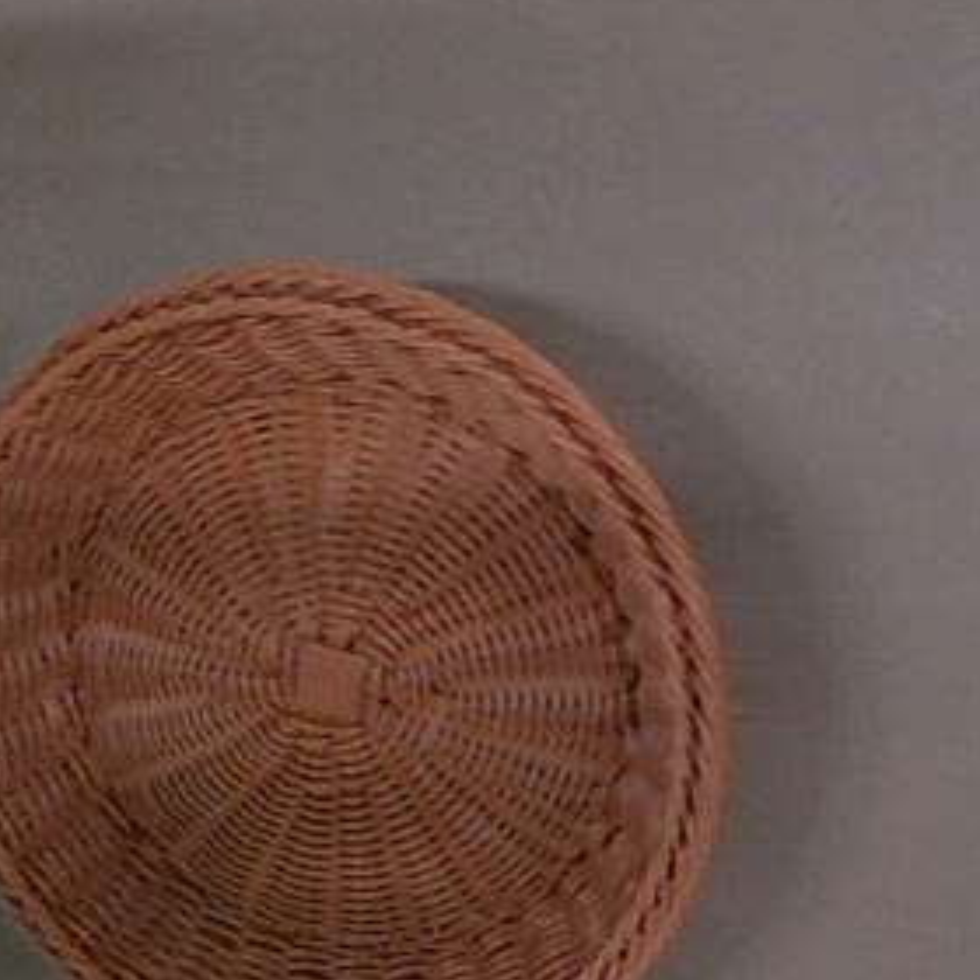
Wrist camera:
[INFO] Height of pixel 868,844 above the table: 0 cm
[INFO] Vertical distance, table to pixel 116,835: 2 cm
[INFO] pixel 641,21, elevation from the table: 0 cm
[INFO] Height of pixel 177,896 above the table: 2 cm
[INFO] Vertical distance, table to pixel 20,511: 4 cm
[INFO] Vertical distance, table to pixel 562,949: 4 cm
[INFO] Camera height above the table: 47 cm
